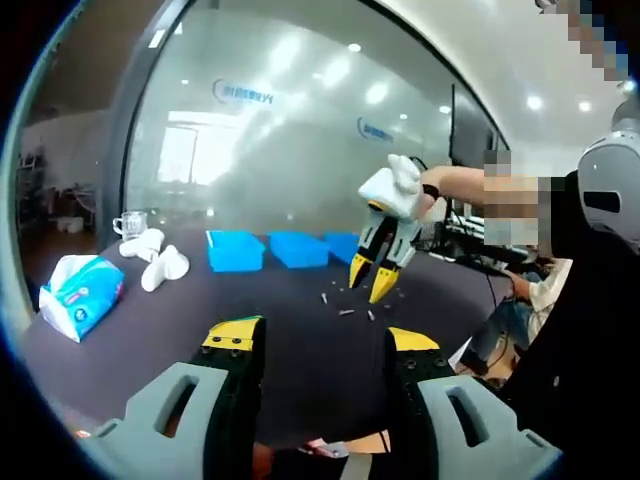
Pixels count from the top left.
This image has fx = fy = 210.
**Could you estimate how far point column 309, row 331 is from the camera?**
~10.2 in

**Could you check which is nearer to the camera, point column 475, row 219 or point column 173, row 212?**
point column 173, row 212

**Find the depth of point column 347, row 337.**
~10.1 in

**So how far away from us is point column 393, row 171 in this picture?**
~9.7 in

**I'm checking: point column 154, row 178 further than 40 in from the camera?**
nope

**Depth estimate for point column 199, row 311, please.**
~9.7 in

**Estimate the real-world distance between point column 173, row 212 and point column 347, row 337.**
~27.2 in

